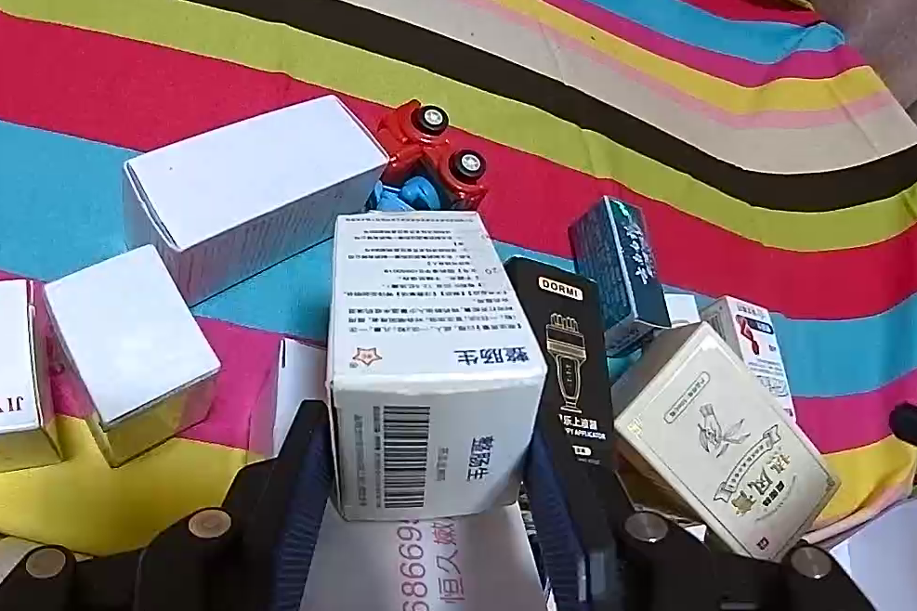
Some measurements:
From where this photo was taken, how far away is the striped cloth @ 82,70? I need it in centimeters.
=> About 20.7 centimeters from the camera.
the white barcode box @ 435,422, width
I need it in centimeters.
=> Something like 3.8 centimeters.
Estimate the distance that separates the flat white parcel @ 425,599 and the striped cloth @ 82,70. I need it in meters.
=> ~0.238 meters
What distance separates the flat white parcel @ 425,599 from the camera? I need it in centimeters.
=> About 10.6 centimeters.
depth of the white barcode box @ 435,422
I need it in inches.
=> The depth is 3.9 inches.
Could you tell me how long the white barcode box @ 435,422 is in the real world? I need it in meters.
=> That's around 0.072 meters.
